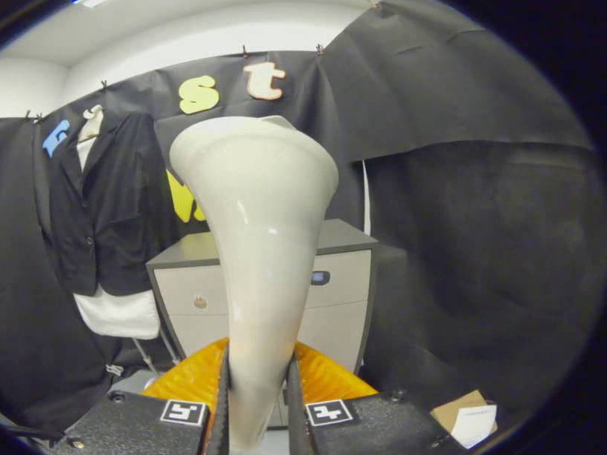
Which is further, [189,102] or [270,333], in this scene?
[189,102]

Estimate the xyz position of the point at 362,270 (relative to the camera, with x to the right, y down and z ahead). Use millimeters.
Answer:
(142, 115, 549)

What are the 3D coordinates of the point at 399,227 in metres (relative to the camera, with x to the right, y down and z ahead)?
(0.365, -0.004, 0.856)

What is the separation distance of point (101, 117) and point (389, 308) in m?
1.374

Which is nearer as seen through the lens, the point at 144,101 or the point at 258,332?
the point at 258,332

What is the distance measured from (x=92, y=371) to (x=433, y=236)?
6.346 feet

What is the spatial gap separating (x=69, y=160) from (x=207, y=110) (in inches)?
26.35

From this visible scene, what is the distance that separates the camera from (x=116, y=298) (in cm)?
51.2

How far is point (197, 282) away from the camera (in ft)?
1.612

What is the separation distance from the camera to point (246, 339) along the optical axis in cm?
10.1

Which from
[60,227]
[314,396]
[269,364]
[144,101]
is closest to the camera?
[314,396]

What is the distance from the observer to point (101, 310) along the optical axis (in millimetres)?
492

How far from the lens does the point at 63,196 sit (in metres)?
0.438

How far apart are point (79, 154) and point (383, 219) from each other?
1.147 metres

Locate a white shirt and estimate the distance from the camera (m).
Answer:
[86, 153], 0.473 m

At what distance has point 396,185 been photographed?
82.5 centimetres

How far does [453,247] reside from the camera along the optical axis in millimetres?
629

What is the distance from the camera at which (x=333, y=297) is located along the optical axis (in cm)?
55.1
